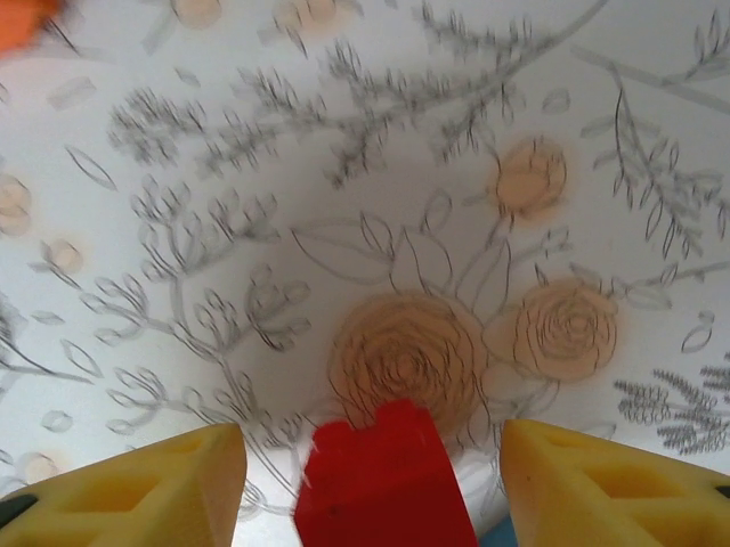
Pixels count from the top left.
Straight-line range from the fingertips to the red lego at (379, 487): 1.0 cm.
